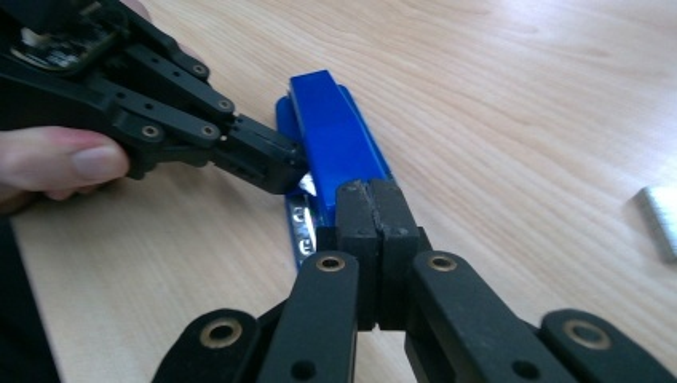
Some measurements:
Q: I'd like the distance from the camera to point <254, 53>.
A: 27.5 cm
Q: For point <420, 166> and point <106, 101>, how much farther from the camera is the first?
A: 7.2 cm
Q: Tell me the distance from the viewpoint to point <449, 249>.
A: 16.1 cm
